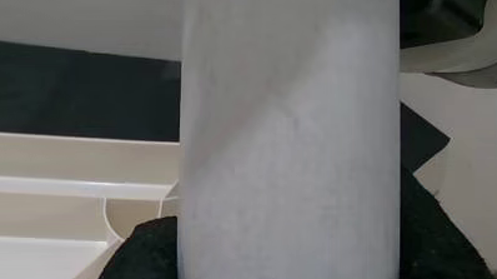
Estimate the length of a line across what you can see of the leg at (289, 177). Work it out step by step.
Actual span: about 3.2 cm
Endpoints: (180, 177), (398, 177)
Apparent span = 398 - 180 = 218 px
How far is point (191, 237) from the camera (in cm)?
7.1
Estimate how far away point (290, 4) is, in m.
0.070
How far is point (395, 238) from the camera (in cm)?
7.0
